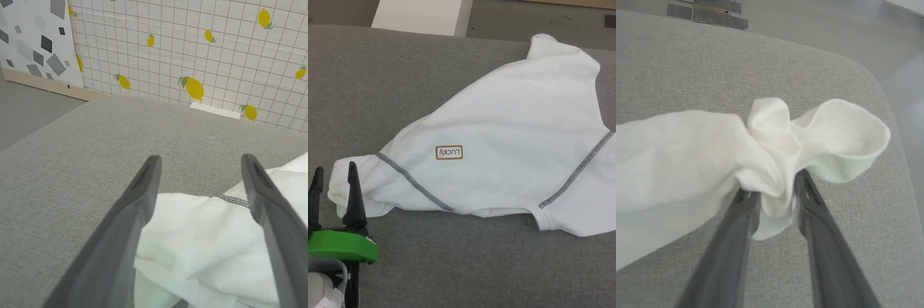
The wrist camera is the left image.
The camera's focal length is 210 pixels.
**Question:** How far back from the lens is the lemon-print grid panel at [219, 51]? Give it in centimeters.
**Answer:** 75.4 cm

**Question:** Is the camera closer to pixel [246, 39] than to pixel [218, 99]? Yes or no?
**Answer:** yes

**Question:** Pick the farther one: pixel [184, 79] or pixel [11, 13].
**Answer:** pixel [11, 13]

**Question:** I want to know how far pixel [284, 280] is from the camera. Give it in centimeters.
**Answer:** 5.9 cm

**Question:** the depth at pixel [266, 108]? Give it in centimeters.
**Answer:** 79.6 cm

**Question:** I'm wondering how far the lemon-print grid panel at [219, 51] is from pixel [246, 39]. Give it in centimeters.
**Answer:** 10.5 cm

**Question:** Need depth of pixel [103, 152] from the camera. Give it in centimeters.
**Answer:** 30.3 cm

